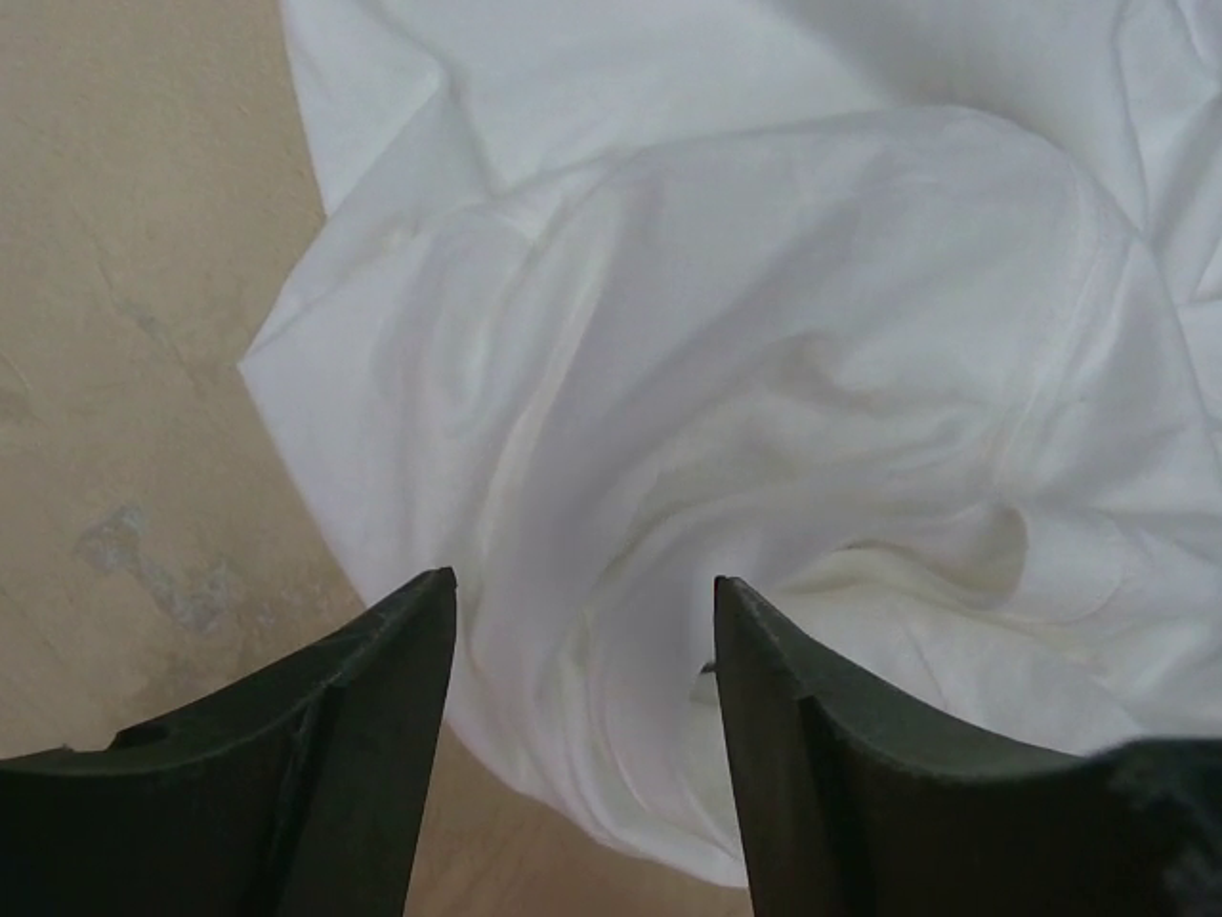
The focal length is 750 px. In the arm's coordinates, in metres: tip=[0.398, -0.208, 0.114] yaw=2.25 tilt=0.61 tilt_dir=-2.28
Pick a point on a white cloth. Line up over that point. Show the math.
White cloth: pixel (638, 323)
Spot straight below the gripper: (616, 508)
Error right in the image: about 0.006 m
Error up in the image: about 0.048 m
Image right, in the arm's axes = (cos(yaw), sin(yaw)) = (cos(2.25), sin(2.25)) = (-0.628, 0.778)
Image up, in the arm's axes = (-sin(yaw), cos(yaw)) = (-0.778, -0.628)
Move = error right * image right + error up * image up = 0.006 * (-0.628, 0.778) + 0.048 * (-0.778, -0.628) = (-0.041, -0.025) m
Goal = tip + move = (0.398, -0.208) + (-0.041, -0.025) = (0.357, -0.233) m
Length of the move = sqrt((-0.041)^2 + (-0.025)^2) = 0.048 m
Lined up before the move (within 0.02 m)? 0.048 >= 0.02, so no
